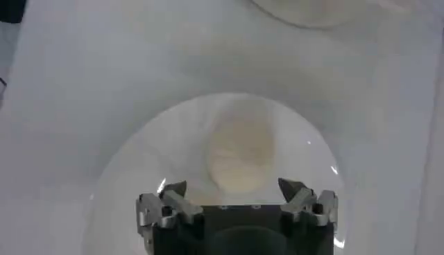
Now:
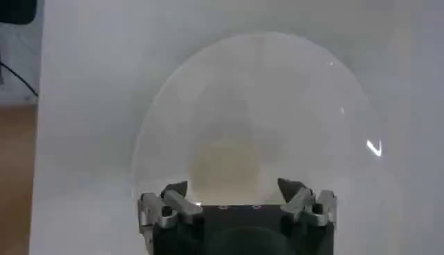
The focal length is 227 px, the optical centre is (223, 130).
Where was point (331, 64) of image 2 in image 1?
[306, 129]
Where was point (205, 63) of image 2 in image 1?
[178, 117]
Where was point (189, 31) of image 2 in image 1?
[168, 80]
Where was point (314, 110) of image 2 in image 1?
[284, 171]
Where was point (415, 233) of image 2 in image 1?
out of view
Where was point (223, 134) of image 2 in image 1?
[188, 188]
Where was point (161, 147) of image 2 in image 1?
[119, 199]
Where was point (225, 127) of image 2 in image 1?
[190, 182]
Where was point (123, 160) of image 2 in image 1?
[78, 206]
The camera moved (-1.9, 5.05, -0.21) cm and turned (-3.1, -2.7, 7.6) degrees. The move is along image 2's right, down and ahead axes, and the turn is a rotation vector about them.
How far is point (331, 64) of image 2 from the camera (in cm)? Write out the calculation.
Same point in image 1: (306, 129)
Lens distortion: small
Without the rotation = (306, 129) rotated by (3.1, 2.7, -7.6) degrees = (317, 105)
Parallax in y = 105 − 64 = 41 px
Pixels from centre = 105 − 130 = -25 px
Depth = (focal length × move down − pixels from centre × move ahead) ÷ parallax = (227 × 5.05 − (-25) × (-0.21)) ÷ 41 = (1146.35 − 5.25) ÷ 41 = 1141.1 ÷ 41 = 27.8 cm
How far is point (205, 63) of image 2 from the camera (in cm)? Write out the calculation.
Same point in image 1: (178, 117)
Lens distortion: small
Without the rotation = (178, 117) rotated by (3.1, 2.7, -7.6) degrees = (187, 110)
Parallax in y = 110 − 63 = 47 px
Pixels from centre = 110 − 130 = -20 px
Depth = (focal length × move down − pixels from centre × move ahead) ÷ parallax = (227 × 5.05 − (-20) × (-0.21)) ÷ 47 = (1146.35 − 4.2) ÷ 47 = 1142.15 ÷ 47 = 24.3 cm
